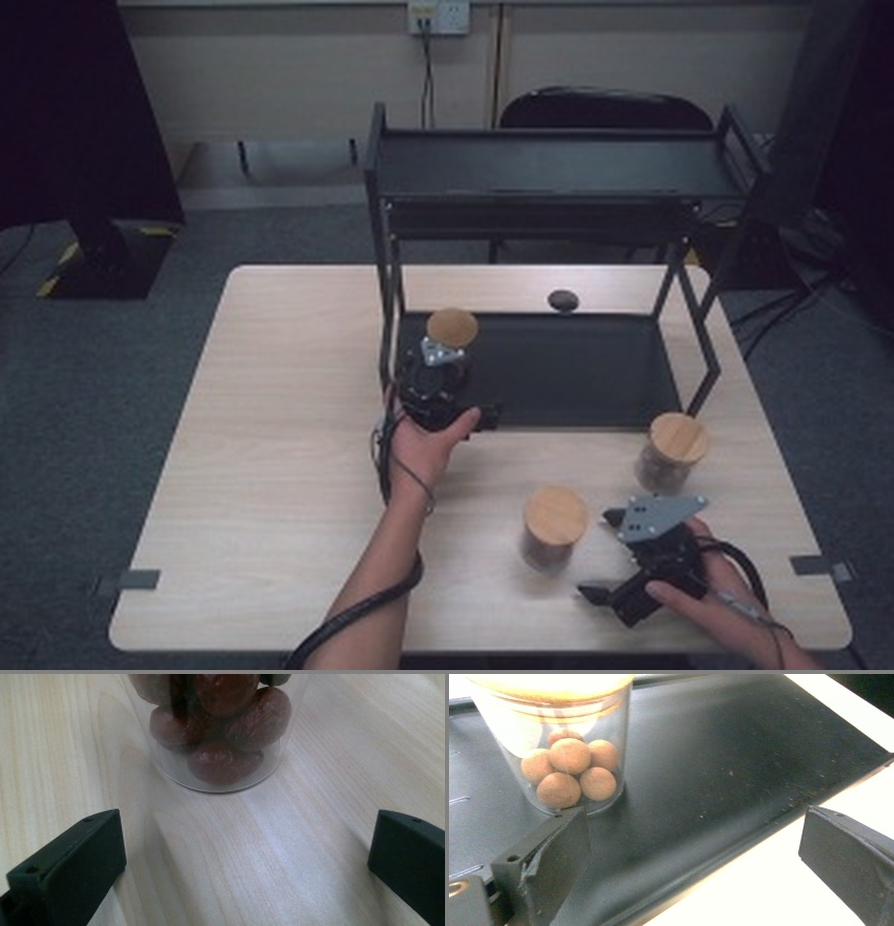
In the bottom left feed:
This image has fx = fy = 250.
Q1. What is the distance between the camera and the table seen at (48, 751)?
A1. roughly 121mm

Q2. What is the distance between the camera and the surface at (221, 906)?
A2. roughly 88mm

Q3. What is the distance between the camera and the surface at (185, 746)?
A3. roughly 90mm

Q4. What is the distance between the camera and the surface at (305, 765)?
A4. roughly 116mm

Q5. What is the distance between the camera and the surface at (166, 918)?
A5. roughly 87mm

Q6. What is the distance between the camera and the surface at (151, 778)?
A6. roughly 113mm

